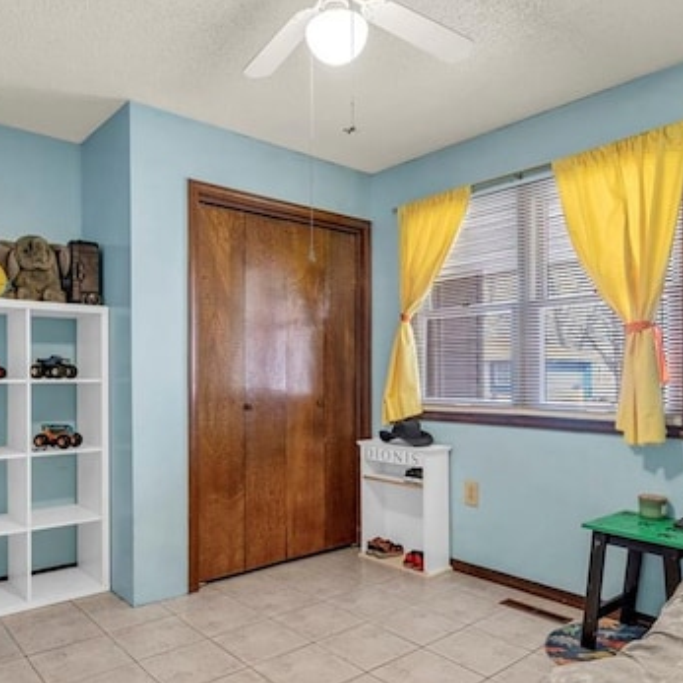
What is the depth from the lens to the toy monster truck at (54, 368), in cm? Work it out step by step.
Opposite edges: (30, 367), (77, 367)
Real span parallel to the image plane ≈ 26.5 cm
Apparent span = 77 - 30 = 47 px
Focal length ≈ 590 px
Distance from the camera = focal length · real span / apparent span = 590 · 26.5 / 47 = 332.7 cm
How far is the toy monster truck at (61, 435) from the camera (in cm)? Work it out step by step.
Opposite edges: (33, 438), (83, 438)
Real span parallel to the image plane ≈ 28.2 cm
Apparent span = 83 - 33 = 50 px
Distance from the camera = focal length · real span / apparent span = 590 · 28.2 / 50 = 332.8 cm
